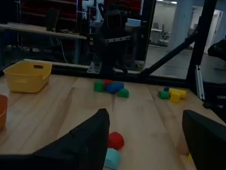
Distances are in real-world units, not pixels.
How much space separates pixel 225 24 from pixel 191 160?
168.10 inches

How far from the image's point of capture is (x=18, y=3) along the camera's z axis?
3.48 metres

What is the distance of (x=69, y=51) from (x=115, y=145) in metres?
3.25

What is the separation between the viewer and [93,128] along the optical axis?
0.259 ft

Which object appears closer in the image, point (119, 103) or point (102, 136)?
point (102, 136)

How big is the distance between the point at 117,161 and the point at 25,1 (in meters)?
3.93

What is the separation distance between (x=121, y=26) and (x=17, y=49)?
137.46 inches

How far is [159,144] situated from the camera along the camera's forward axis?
1.266 ft

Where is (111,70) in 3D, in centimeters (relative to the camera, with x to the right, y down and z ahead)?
(-0.4, -5.9, 76.1)

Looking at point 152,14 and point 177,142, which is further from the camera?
point 152,14

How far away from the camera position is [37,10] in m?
3.54

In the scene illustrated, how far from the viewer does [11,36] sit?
3438mm

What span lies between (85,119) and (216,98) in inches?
25.61

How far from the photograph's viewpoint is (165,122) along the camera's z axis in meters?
0.48

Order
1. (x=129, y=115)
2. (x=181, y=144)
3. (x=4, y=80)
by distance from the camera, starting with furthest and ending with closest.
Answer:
(x=4, y=80) > (x=129, y=115) > (x=181, y=144)

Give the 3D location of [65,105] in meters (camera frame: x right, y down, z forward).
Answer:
(-0.130, 0.055, 0.519)

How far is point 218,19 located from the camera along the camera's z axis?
371.7cm

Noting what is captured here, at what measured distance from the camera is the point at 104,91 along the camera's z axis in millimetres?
639

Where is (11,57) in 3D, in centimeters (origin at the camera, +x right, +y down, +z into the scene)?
(-178.7, -47.3, 342.4)

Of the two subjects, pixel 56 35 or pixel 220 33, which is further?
pixel 220 33

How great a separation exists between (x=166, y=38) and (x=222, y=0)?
144.8 centimetres

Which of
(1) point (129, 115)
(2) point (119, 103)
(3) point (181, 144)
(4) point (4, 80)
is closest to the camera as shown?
(3) point (181, 144)

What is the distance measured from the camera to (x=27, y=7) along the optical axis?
3531mm
